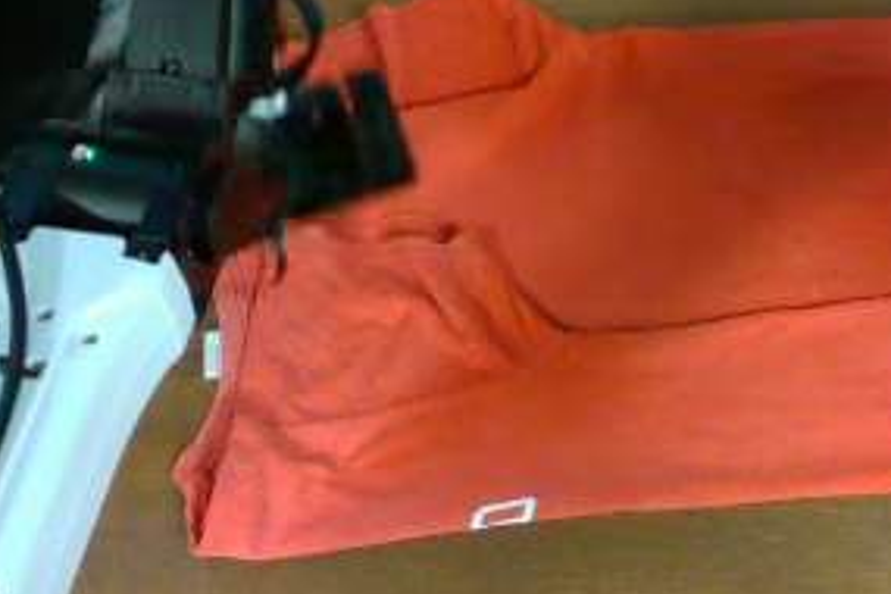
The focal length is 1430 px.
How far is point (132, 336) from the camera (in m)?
0.500
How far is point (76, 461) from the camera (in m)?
0.473
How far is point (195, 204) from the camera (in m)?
0.534
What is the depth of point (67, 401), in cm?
47.3
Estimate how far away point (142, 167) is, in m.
0.527
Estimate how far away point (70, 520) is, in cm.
47.2
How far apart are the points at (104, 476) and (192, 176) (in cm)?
11.3
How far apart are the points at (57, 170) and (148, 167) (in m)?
0.033
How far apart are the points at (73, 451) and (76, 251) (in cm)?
7.6
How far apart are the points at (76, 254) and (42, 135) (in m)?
0.060
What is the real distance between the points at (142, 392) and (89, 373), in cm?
3.9
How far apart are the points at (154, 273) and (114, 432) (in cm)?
5.8
